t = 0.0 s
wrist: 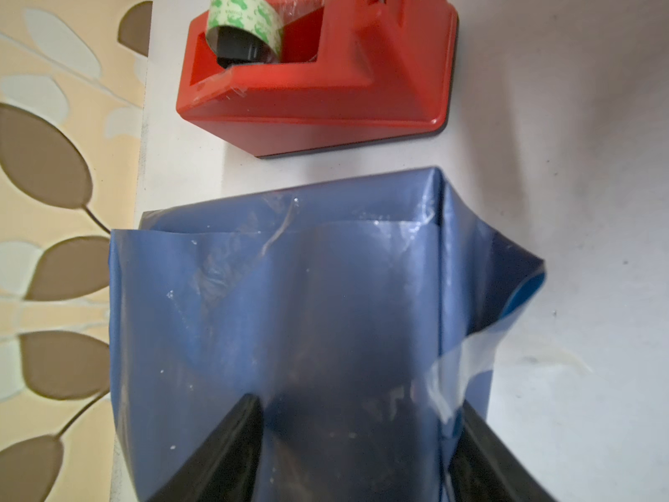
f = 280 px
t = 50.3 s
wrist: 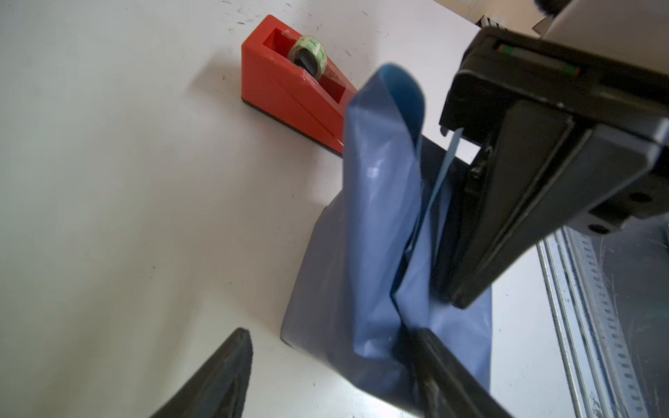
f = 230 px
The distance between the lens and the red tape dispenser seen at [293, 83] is 22.8 cm.
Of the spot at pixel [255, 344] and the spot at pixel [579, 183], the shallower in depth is the spot at pixel [579, 183].
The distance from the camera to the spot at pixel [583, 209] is 8.4 cm.
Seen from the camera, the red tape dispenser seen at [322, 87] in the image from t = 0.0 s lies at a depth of 12.9 cm.
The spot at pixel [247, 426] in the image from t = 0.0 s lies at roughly 8.3 cm from the camera.
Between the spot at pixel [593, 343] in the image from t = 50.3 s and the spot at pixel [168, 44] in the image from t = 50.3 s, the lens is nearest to the spot at pixel [168, 44] in the image from t = 50.3 s.
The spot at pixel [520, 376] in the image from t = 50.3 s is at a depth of 26.5 cm.
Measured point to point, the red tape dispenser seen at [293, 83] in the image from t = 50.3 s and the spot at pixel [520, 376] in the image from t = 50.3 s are 38.9 cm apart.
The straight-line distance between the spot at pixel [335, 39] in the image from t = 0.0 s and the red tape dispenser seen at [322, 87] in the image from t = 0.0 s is 1.9 cm.
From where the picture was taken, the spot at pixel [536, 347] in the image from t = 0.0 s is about 11.0 cm away.
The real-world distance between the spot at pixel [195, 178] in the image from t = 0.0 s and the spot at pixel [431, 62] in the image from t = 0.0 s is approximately 25.0 cm.
